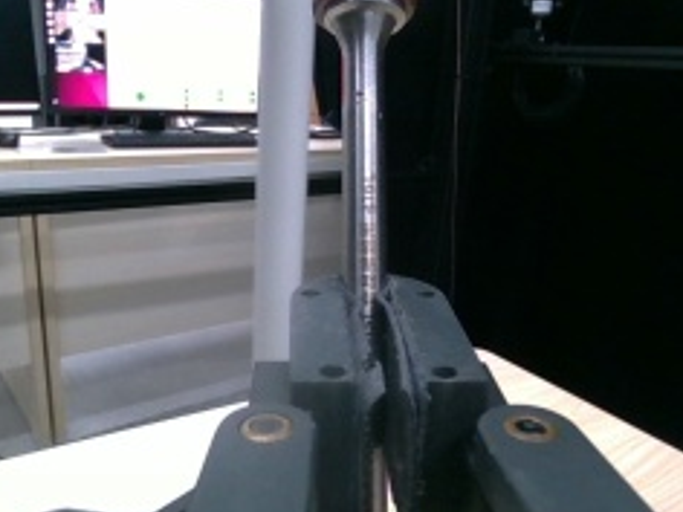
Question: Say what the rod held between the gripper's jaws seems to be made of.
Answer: It seems to be made of polished metal.

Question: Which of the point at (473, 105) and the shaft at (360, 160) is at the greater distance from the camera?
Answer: The point at (473, 105).

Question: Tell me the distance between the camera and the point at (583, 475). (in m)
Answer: Approximately 0.07 metres.

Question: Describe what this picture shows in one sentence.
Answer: A dark grey gripper holds a shiny, upright rod above a light tabletop, with a pale pole, a desk and a lit monitor in the background.

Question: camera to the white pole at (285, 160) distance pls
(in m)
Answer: Maybe 0.23 metres.

